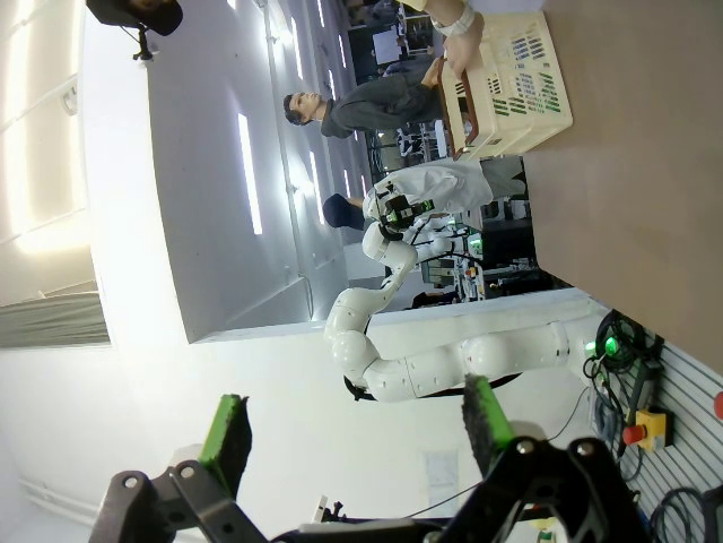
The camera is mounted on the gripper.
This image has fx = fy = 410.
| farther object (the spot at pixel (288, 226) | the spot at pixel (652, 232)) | The spot at pixel (288, 226) |
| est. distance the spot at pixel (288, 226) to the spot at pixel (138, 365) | 2.13 meters |
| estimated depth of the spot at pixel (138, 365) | 2.13 meters |
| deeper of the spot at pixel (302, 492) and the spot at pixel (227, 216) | The spot at pixel (227, 216) |
